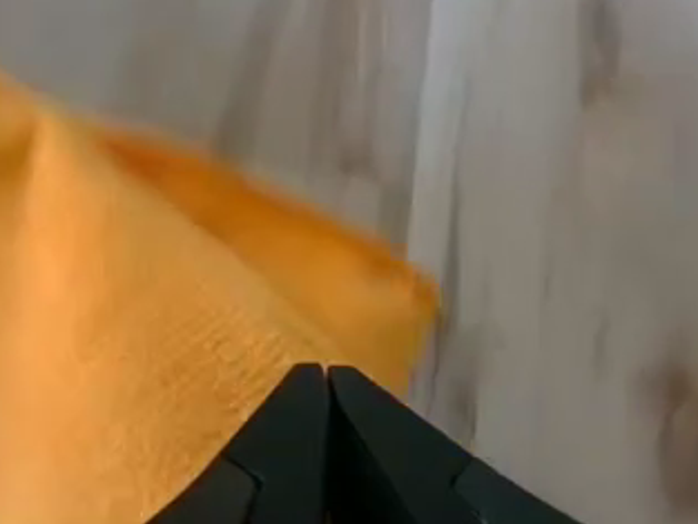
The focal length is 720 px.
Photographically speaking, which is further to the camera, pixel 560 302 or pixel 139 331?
pixel 560 302

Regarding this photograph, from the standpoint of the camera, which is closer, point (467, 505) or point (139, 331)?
point (467, 505)

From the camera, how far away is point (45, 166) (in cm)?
16.6

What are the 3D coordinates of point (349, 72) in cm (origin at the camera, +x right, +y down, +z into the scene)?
(-0.1, -5.5, 21.3)

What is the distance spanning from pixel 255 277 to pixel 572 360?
0.07 metres

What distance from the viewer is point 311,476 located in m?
0.07

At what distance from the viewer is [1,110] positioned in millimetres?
173

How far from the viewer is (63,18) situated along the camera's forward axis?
216mm

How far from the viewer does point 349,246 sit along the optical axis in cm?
17.3

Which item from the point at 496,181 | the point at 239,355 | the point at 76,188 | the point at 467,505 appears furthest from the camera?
the point at 496,181

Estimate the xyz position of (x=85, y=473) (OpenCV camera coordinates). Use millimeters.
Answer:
(-51, 41, 135)

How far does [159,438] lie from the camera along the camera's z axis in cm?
13.5

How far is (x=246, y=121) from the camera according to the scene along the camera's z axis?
0.20m

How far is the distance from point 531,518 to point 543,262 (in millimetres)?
126

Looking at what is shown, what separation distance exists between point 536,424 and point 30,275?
0.385 feet

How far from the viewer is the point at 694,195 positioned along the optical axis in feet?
0.66

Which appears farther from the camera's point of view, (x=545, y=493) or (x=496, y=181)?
(x=496, y=181)

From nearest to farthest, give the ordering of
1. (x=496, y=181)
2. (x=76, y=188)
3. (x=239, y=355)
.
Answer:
(x=239, y=355) → (x=76, y=188) → (x=496, y=181)

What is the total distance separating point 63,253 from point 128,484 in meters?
0.06

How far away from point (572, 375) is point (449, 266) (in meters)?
0.04

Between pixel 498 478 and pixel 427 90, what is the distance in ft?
0.52

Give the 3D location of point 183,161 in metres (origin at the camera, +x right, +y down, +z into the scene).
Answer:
(-0.042, -0.025, 0.181)

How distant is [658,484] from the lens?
6.19 inches
